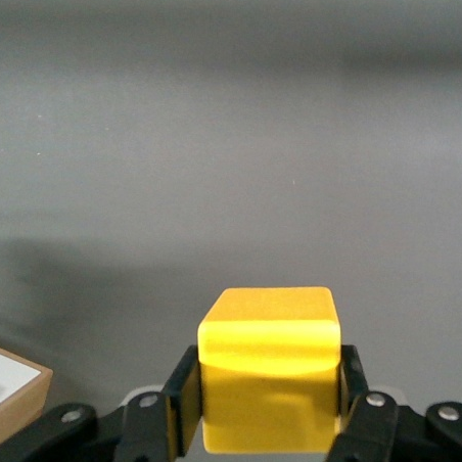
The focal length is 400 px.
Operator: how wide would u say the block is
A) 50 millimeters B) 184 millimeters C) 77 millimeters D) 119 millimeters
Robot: A
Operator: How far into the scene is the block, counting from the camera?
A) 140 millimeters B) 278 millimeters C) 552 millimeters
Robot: A
